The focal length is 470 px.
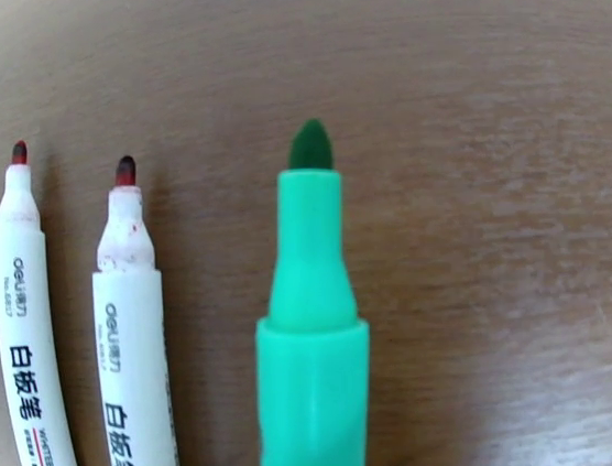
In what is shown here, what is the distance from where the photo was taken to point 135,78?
0.11m

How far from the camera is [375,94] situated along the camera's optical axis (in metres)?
0.09

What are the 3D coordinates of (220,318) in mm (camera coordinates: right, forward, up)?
(-18, 97, -18)

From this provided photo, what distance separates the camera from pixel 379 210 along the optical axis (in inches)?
3.62

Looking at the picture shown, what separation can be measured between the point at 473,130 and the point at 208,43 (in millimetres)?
64

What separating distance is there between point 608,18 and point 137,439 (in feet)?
0.47

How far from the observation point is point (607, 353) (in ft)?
0.26

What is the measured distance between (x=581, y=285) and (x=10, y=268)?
0.13 m

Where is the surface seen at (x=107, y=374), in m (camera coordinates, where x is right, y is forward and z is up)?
(-0.041, 0.086, -0.028)

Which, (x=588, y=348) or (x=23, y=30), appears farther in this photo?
(x=23, y=30)

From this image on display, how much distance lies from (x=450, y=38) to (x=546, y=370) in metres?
0.07

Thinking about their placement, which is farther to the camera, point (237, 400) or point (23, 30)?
point (23, 30)

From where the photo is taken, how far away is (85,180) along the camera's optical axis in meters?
0.11

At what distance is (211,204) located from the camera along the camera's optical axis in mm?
99

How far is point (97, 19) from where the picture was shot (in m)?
0.11

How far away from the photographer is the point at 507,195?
0.09 meters

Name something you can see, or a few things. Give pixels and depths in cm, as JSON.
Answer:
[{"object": "green marker", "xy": [312, 359], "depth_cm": 4.8}]
